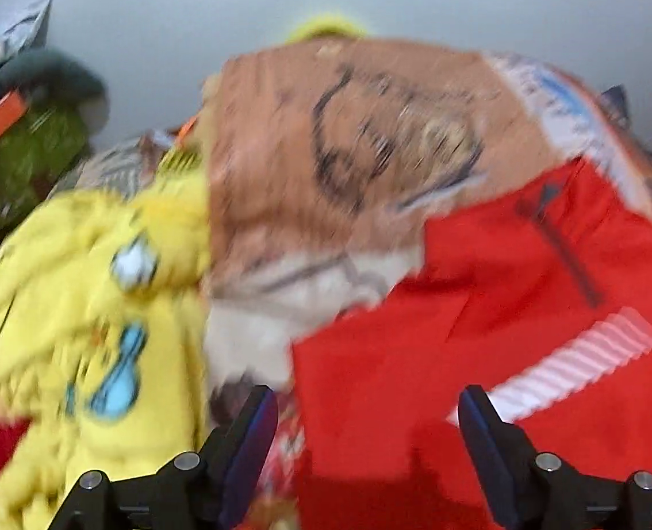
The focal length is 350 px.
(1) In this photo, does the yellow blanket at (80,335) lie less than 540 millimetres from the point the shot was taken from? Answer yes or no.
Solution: Yes
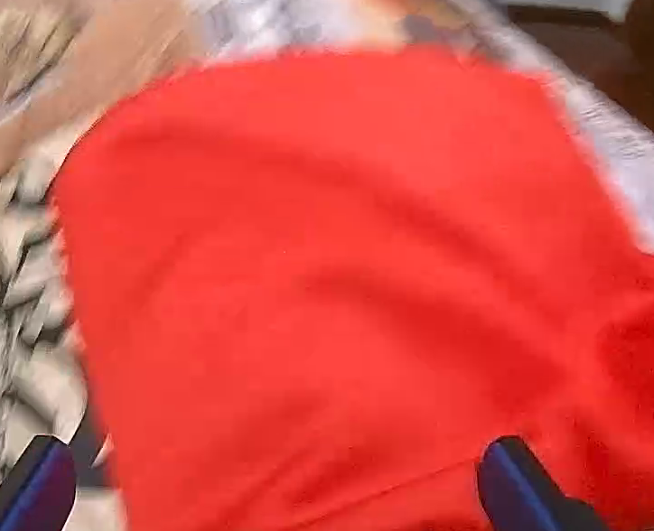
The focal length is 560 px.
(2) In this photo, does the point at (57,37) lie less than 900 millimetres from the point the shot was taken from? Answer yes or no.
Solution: Yes
